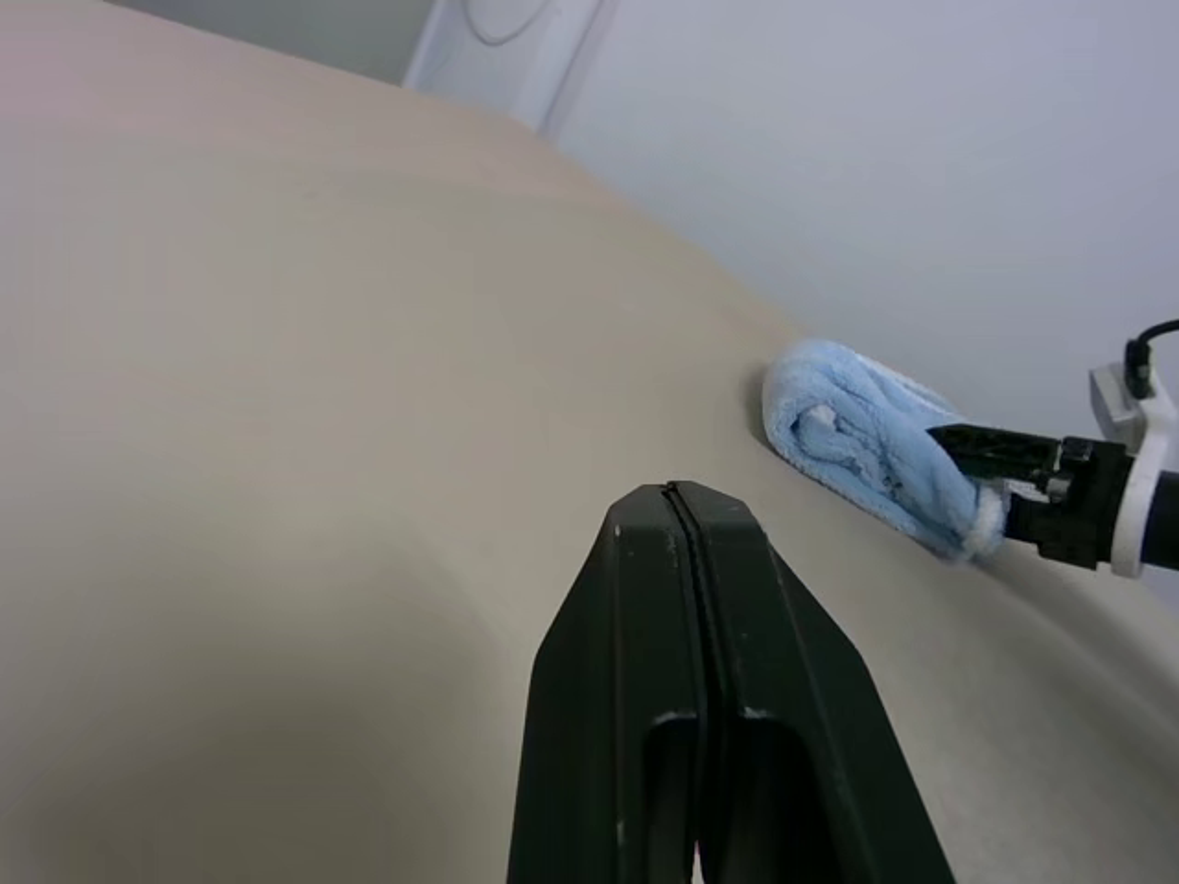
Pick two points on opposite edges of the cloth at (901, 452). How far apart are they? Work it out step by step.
Actual span: about 14.0 cm
Edge pixels: (768, 372), (1005, 514)
Span in the image = sqrt((1005 - 768)^2 + (514 - 372)^2) = 276 px
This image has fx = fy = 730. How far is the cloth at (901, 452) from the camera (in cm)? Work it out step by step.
Depth = focal length * actual span / span in the image = 730 * 14.0 / 276 = 37.0 cm
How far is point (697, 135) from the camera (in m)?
0.789
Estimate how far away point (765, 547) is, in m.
0.073
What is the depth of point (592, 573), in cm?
7.4
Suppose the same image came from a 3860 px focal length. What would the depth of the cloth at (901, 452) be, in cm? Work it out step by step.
Depth = focal length * actual span / span in the image = 3860 * 14.0 / 276 = 195.8 cm
